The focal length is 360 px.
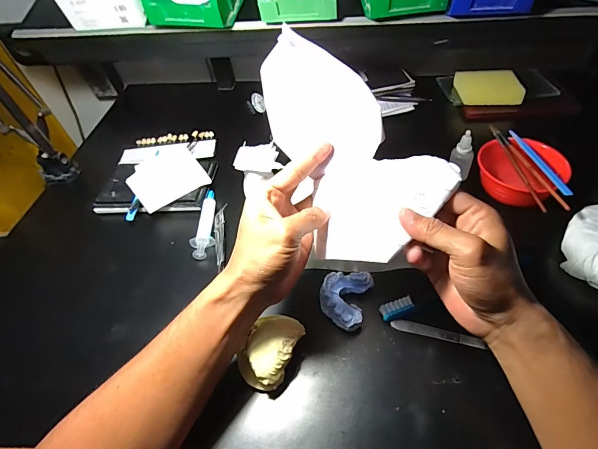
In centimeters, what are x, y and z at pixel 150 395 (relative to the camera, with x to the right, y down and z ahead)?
(-10.9, 12.7, 27.7)

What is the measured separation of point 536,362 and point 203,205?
0.422 m

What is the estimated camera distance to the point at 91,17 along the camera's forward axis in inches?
19.79

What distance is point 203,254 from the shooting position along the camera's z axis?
45.7 centimetres

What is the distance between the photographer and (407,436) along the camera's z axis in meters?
0.303

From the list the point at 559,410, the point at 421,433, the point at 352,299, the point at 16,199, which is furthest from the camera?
the point at 16,199

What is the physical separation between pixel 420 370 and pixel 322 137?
246mm

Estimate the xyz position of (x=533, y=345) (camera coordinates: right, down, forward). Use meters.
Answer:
(0.174, 0.089, 0.248)

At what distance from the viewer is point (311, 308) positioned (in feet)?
1.346

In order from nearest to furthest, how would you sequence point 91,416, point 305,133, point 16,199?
point 91,416
point 305,133
point 16,199

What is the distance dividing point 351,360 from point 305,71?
28.6cm

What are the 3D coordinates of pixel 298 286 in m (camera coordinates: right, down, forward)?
(0.001, 0.071, 0.417)

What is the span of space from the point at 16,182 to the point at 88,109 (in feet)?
0.662

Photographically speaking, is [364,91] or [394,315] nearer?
[364,91]

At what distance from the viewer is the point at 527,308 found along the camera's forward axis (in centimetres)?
25.2

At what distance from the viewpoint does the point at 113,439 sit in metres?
0.264

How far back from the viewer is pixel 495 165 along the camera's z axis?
47.3 centimetres

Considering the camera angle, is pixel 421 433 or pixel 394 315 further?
pixel 394 315

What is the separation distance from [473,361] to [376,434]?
0.117 m

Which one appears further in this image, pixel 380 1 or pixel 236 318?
pixel 380 1

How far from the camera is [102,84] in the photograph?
29.41 inches

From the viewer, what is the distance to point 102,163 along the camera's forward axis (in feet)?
2.069

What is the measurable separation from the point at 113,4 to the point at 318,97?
0.329m
